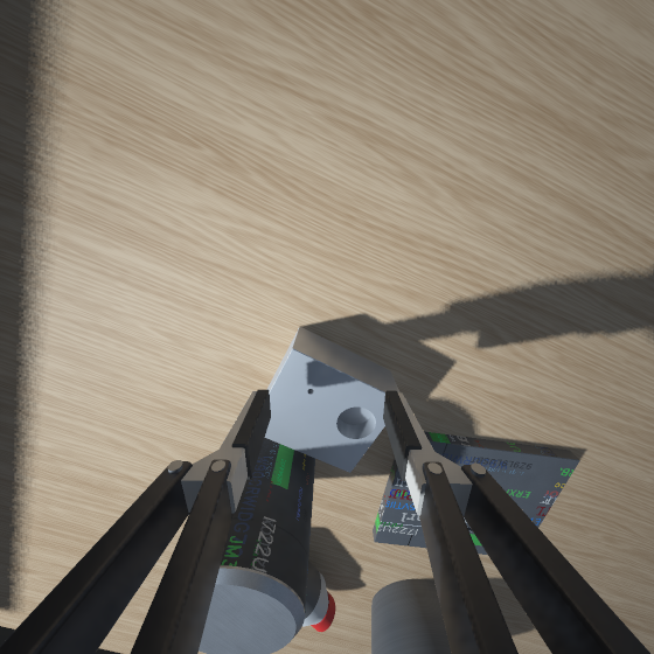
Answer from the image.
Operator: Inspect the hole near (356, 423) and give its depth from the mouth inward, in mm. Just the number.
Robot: 14
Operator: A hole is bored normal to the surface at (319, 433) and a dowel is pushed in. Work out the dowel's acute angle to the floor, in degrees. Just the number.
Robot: 90
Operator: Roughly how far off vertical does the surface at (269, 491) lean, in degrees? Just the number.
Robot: 0
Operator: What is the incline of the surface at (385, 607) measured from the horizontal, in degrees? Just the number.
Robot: 81
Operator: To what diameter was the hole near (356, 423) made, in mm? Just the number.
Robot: 26
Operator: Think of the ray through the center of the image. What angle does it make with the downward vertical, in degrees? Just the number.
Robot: 20
